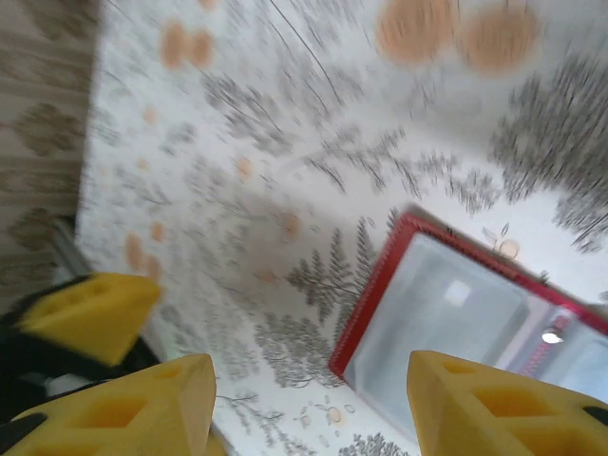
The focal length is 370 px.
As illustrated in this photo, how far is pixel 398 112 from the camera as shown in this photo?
187 millimetres

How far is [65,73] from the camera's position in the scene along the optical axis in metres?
0.449

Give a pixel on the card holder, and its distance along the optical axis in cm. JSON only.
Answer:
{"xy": [446, 313], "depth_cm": 17.6}

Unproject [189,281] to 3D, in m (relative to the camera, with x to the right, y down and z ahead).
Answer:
(-0.101, 0.046, 0.318)

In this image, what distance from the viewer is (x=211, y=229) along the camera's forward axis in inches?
11.55

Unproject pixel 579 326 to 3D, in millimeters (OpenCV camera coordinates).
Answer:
(108, 39, 145)

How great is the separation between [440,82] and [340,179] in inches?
2.80

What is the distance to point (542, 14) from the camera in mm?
145

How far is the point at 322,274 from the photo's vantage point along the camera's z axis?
225mm

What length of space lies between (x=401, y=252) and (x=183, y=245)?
7.95 inches

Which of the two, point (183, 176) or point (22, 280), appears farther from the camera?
point (22, 280)

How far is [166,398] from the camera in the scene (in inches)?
2.66

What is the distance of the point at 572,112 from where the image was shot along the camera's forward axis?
14.2 centimetres

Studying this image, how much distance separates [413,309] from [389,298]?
13mm

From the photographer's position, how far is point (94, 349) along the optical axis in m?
0.203

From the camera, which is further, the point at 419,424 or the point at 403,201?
the point at 403,201

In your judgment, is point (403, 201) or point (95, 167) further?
point (95, 167)

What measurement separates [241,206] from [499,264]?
17.1 cm
